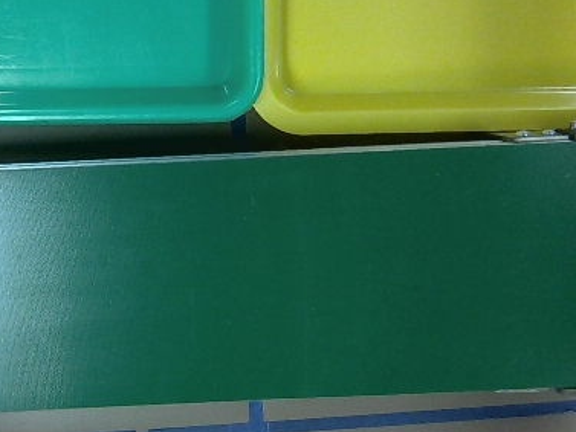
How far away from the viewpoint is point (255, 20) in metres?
0.420

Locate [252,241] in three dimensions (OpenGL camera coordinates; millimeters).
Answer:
(-20, -15, -413)

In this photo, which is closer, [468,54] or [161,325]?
[161,325]

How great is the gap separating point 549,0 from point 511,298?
0.190m

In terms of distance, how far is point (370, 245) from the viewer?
420 millimetres

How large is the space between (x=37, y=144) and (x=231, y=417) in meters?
0.234

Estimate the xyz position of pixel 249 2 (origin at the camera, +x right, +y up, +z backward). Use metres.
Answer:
(-0.023, 0.126, -0.418)

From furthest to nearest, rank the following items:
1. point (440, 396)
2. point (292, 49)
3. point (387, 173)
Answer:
point (440, 396) → point (292, 49) → point (387, 173)

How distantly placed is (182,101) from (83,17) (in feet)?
0.275

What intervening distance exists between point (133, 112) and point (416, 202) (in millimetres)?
176

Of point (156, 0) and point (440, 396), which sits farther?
point (440, 396)

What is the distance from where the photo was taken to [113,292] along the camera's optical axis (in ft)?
1.348

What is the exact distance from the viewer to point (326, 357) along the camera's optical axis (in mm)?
430

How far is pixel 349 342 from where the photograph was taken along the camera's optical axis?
0.430 metres

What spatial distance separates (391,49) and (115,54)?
17.6 cm

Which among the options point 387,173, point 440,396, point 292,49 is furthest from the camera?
point 440,396

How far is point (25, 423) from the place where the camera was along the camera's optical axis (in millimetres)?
494

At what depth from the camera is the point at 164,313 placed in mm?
416

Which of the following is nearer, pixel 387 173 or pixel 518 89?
pixel 387 173

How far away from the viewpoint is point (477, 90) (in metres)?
0.473

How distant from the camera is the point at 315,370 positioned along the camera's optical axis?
16.96 inches

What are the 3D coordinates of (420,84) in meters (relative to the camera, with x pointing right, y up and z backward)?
(0.085, 0.085, -0.469)
